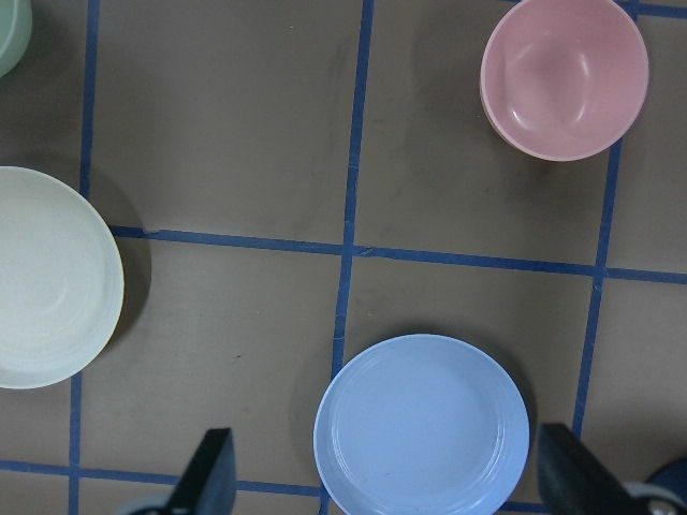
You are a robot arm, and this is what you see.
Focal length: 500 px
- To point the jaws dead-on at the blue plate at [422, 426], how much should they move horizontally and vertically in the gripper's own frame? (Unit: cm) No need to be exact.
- It's 6cm to the right and 14cm down in the gripper's frame.
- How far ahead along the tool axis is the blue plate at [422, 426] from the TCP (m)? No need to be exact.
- 0.31m or so.
